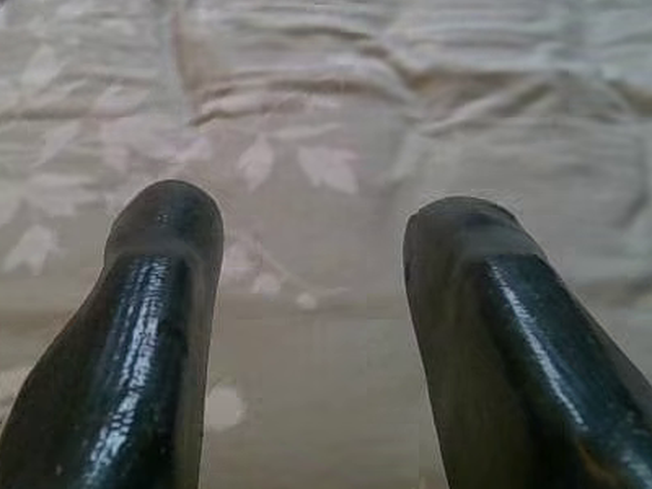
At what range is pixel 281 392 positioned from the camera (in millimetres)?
315

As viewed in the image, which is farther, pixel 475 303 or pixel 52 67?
pixel 52 67

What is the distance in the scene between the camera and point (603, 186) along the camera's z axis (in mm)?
389

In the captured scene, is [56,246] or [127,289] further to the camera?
[56,246]

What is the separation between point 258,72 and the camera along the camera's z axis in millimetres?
421

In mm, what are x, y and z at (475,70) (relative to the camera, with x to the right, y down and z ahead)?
(97, -114, 432)

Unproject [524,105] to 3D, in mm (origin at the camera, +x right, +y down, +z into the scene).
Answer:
(124, -88, 419)

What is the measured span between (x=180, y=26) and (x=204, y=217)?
390 mm

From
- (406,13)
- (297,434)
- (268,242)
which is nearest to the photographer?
(297,434)

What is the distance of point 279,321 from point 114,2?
27.2cm

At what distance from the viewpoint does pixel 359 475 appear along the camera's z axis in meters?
0.304

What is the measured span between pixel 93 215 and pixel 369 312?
16.0 cm

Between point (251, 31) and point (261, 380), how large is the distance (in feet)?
0.806

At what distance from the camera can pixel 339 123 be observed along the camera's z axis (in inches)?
15.86

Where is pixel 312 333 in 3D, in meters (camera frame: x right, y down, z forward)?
(-0.008, 0.044, 0.331)

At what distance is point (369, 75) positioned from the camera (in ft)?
1.399

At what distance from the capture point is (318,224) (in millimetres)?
364

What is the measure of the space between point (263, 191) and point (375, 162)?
2.75 inches

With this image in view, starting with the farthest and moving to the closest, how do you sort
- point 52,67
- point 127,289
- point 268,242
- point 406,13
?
point 406,13 > point 52,67 > point 268,242 > point 127,289

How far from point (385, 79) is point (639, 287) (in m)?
0.192

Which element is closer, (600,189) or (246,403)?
(246,403)

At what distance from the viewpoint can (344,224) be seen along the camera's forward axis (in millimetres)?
365

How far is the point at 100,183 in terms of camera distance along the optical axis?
0.367 metres
